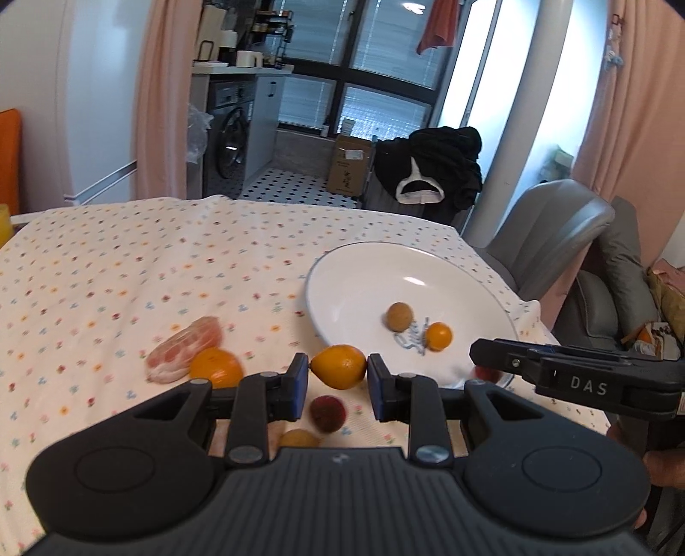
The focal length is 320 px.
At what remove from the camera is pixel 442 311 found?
0.33 m

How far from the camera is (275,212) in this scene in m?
0.43

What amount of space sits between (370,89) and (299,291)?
2581 mm

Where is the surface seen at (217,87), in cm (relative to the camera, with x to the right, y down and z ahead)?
(-58.5, -95.2, 122.7)

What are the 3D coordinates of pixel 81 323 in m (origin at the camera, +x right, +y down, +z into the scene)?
(-0.226, 0.032, 0.210)

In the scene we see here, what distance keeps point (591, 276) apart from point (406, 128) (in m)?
1.99

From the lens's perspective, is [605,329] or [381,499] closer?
[381,499]

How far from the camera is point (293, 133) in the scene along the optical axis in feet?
8.03

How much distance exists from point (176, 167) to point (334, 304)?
110.3 centimetres

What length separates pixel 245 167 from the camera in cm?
203.8

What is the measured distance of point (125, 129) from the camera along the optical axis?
76.9 centimetres

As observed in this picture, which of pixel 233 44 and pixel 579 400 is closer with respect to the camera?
pixel 579 400

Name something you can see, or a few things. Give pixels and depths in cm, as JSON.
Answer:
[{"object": "flower-dotted tablecloth", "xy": [107, 274], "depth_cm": 26.3}, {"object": "yellow-orange oval fruit", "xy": [339, 367], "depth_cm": 14.3}, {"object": "tan fruit", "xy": [298, 438], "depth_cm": 17.5}, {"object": "peeled pink citrus segment", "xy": [184, 353], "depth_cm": 20.2}, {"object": "orange", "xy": [215, 372], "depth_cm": 18.8}]

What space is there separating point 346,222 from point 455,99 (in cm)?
207.1

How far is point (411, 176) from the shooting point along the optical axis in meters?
1.10

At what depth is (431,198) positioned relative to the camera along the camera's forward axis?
1114 millimetres

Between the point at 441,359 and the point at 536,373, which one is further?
the point at 441,359

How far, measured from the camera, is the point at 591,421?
0.788ft
